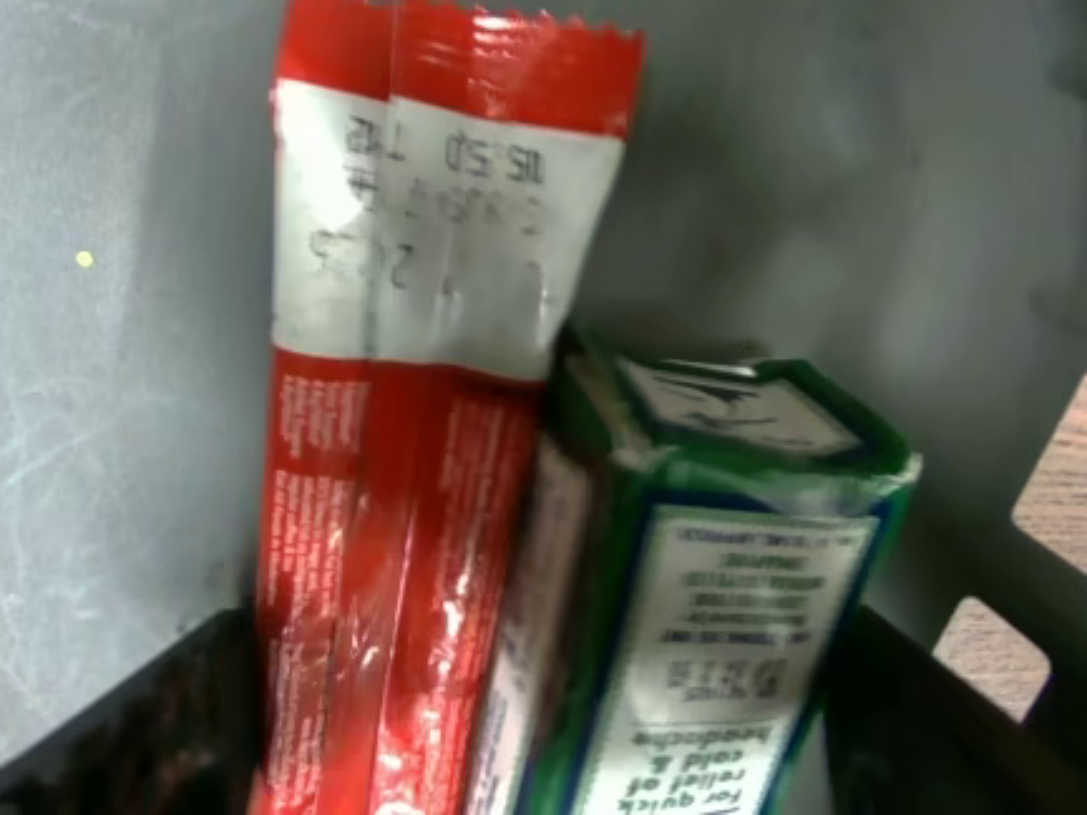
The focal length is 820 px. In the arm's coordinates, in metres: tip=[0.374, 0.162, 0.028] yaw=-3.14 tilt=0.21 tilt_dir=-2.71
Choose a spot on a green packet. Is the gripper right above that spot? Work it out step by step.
Green packet: pixel (700, 705)
Where the gripper would land: (539, 652)
Error right in the image ≈ 0.012 m
Error up in the image ≈ 0.008 m (measured parallel to the ground, though from here the point appears below the landing spot)
Image right, in the arm's axes = (cos(yaw), sin(yaw)) = (cos(-3.14), sin(-3.14)) = (-1.000, -0.002)
Image up, in the arm's axes = (-sin(yaw), cos(yaw)) = (0.002, -1.000)
Move = error right · image right + error up · image up = 0.012 · (-1.000, -0.002) + 0.008 · (0.002, -1.000) = (-0.012, -0.008) m
New position = tip + move = (0.374, 0.162) + (-0.012, -0.008) = (0.362, 0.154) m
Distance to move = √((-0.012)² + (-0.008)²) = 0.014 m
Lined up (within 0.02 m)? 0.014 < 0.02, so yes
